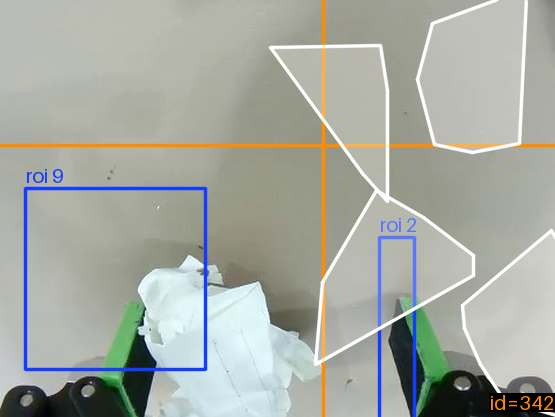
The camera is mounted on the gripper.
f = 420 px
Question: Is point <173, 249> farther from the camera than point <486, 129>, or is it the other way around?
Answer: point <173, 249>

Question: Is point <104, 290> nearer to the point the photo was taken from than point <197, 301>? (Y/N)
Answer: N

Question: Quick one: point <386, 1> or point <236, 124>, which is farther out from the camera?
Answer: point <236, 124>

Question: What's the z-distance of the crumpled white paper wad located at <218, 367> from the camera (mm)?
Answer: 105

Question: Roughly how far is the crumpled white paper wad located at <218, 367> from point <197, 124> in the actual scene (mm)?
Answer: 65

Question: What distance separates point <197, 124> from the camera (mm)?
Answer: 112

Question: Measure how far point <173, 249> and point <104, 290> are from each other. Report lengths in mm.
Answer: 39

